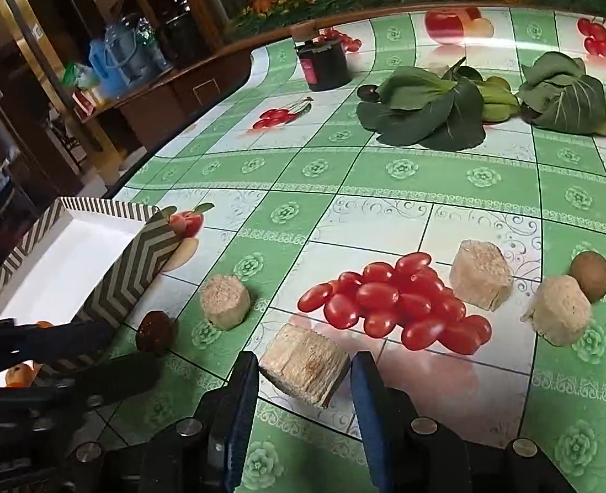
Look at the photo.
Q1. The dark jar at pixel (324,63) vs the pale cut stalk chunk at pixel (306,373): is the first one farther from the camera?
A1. Yes.

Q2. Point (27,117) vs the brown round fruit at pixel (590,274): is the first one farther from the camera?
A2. Yes.

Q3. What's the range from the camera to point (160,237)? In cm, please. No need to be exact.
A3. 24 centimetres.

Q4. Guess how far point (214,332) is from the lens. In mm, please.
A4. 183 millimetres.

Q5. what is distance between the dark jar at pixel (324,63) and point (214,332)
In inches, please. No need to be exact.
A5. 13 inches.

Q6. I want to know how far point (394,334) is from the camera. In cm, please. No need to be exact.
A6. 15 centimetres.

